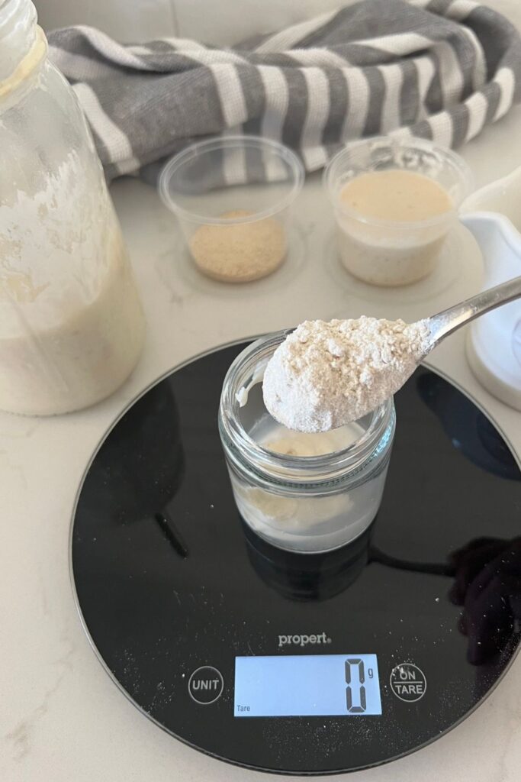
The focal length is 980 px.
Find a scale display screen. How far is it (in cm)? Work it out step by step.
Location: (307, 686)
Opposite edges: (235, 687), (379, 684)
Size in pixels = sqrt((379 - 235)^2 + (687 - 684)^2) = 144 px
Actual size ≈ 5.0 cm
Depth = focal length * actual size / size in pixels = 980 * 5.0 / 144 = 34.0 cm
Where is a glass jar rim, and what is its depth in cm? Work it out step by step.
Location: (287, 462)
Opposite edges: (223, 387), (359, 468)
Size in pixels = sqrt((359 - 223)^2 + (468 - 387)^2) = 158 px
Actual size ≈ 5.5 cm
Depth = focal length * actual size / size in pixels = 980 * 5.5 / 158 = 34.1 cm
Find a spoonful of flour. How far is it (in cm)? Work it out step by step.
Location: (340, 369)
Opposite edges: (264, 402), (429, 333)
Size in pixels = sqrt((429 - 264)^2 + (402 - 333)^2) = 179 px
Actual size ≈ 5.9 cm
Depth = focal length * actual size / size in pixels = 980 * 5.9 / 179 = 32.3 cm
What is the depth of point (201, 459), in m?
0.41
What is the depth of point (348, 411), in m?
0.33
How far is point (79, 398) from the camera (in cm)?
42.0
